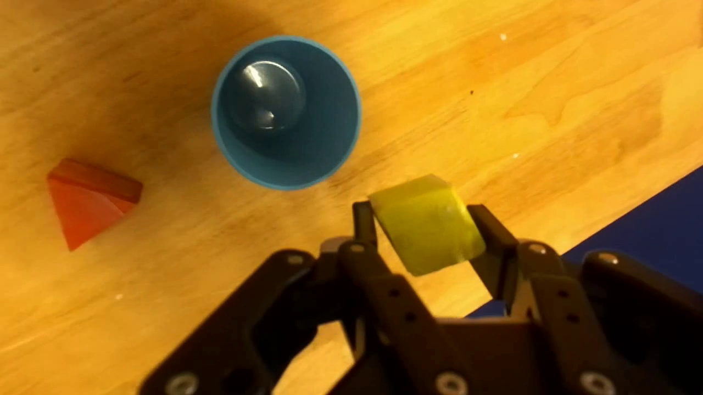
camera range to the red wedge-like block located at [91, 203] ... 22.5 cm
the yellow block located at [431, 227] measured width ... 3.1 cm
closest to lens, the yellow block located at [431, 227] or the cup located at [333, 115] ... the yellow block
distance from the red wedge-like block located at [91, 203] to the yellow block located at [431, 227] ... 19.1 cm
